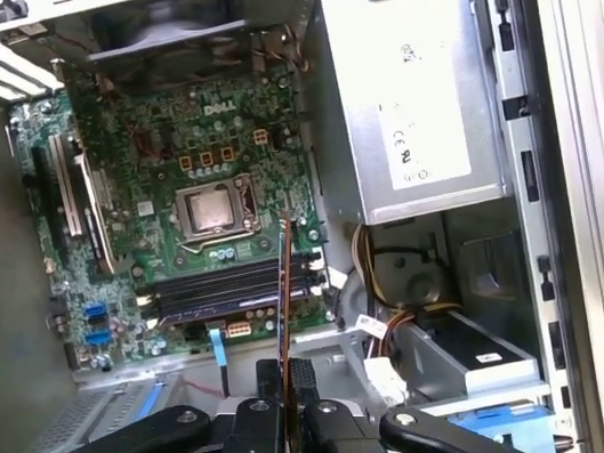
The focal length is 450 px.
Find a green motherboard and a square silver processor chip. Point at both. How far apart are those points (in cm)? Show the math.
Green motherboard: pixel (192, 170), depth ≈ 38.1 cm
Square silver processor chip: pixel (217, 210), depth ≈ 38.6 cm
Offset across the image ≈ 3.9 cm
Depth offset = 38.6 − 38.1 = 0.5 cm
Straight-line distance = √(offset across the image² + depth offset²) = √(3.9² + 0.5²) = 3.9 cm
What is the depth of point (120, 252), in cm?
34.1
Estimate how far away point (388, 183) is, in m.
0.244
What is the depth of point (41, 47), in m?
0.287
